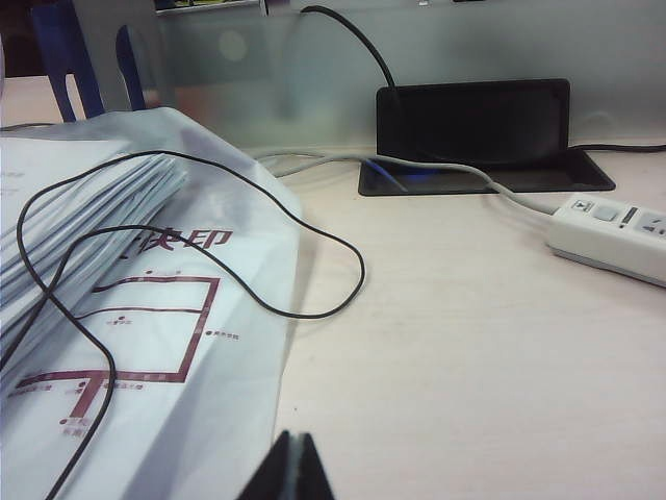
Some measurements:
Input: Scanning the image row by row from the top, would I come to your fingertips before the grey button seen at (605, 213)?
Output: Nope.
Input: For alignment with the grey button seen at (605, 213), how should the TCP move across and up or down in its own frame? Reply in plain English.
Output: In the gripper's own frame, pointing the fingers straight at the grey button seen at (605, 213) calls for a shift of 21.5 cm right and 7.6 cm down.
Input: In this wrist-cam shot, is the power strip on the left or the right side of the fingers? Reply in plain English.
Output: Relative to the end effector, the power strip falls on the right.
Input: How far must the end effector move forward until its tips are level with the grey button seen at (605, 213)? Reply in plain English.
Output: Projected onto the approach axis, the distance from the fingertips to the grey button seen at (605, 213) comes to 28.0 cm.
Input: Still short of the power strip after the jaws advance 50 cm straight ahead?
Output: Nope
